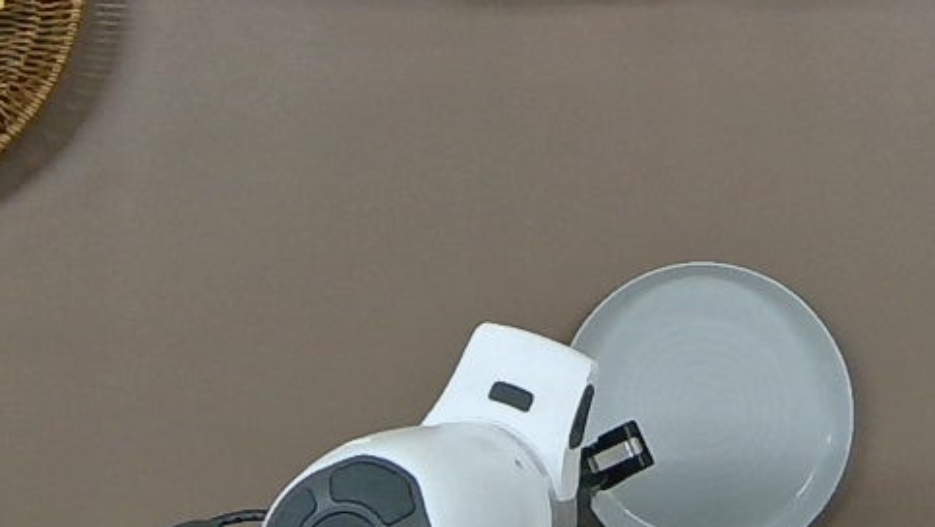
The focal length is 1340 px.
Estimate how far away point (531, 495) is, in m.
0.601
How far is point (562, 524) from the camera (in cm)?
62.8
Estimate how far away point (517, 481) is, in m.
0.594
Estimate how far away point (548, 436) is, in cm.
63.3
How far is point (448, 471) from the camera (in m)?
0.530
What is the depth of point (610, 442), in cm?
75.5
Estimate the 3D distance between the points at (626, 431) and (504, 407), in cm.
12.9
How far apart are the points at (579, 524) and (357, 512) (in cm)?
20.9
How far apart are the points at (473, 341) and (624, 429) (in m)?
0.133
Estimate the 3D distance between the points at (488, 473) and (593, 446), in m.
0.182
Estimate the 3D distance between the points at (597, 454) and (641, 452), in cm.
2.5
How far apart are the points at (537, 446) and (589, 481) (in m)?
0.090
